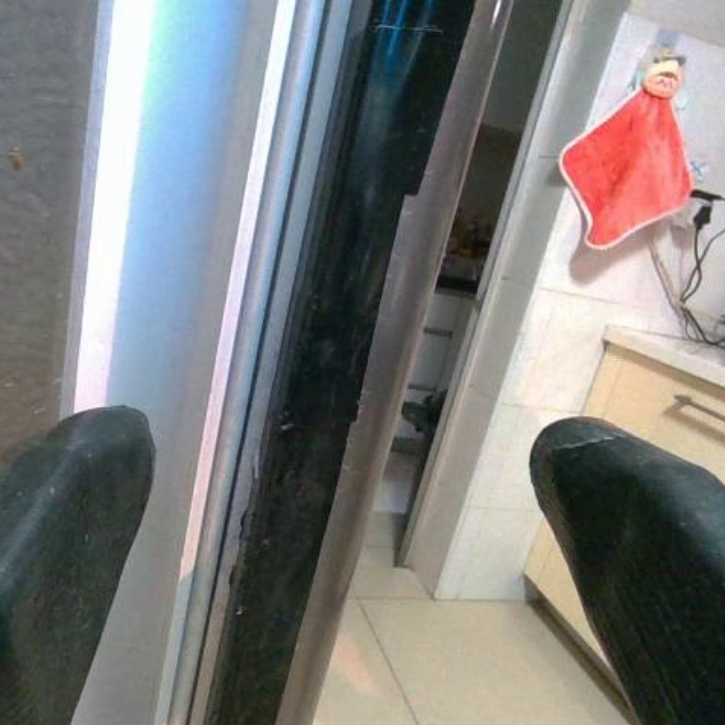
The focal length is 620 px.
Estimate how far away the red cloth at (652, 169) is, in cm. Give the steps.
Real size ~ 21.7 cm
Edges: (603, 120), (686, 202)
Size in pixels = sqrt((686 - 603)**2 + (202 - 120)**2) = 117 px
Distance from the camera = focal length * real size / size in pixels = 620 * 21.7 / 117 = 115.0 cm
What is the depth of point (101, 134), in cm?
9.7
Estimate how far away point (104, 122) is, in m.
0.10
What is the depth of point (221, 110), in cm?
10.0
